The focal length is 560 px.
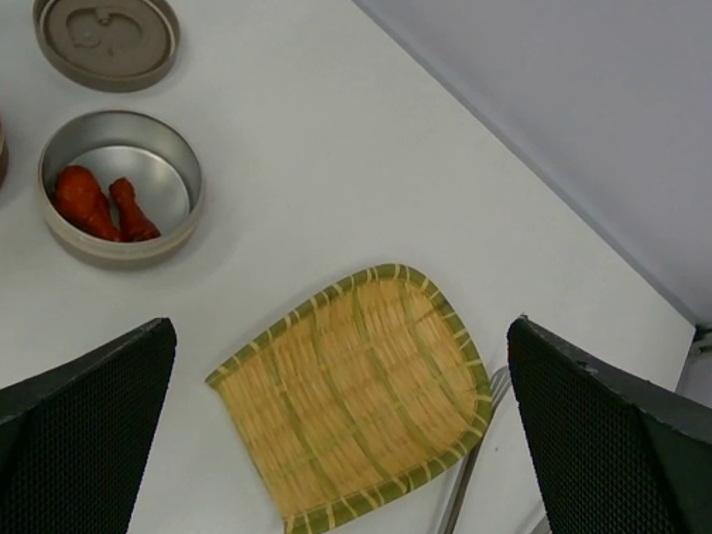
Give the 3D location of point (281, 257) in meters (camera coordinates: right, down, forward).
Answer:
(-0.063, -0.008, 0.470)

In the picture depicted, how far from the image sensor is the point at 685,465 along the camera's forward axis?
0.073m

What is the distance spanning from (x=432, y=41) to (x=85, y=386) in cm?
59.5

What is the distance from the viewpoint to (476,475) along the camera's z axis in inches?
18.59

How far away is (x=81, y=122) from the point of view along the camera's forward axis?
0.392 m

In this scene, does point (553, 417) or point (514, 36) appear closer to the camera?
point (553, 417)

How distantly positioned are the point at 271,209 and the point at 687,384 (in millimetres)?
496

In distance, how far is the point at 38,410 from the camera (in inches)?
3.34

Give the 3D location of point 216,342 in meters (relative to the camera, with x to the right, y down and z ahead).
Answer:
(-0.107, 0.058, 0.425)

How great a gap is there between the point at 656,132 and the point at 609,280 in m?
0.167

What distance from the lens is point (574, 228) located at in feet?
2.040

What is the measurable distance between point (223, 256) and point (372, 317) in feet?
0.435

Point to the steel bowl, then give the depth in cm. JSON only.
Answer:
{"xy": [168, 151], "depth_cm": 43.4}

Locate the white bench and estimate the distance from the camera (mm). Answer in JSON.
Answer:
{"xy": [324, 123], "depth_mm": 536}

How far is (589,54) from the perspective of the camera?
52.1 cm

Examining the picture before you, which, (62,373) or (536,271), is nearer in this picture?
(62,373)

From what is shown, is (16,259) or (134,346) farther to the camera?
(16,259)

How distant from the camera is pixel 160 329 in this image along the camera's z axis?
0.450 ft

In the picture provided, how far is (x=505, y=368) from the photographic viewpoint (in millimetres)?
513
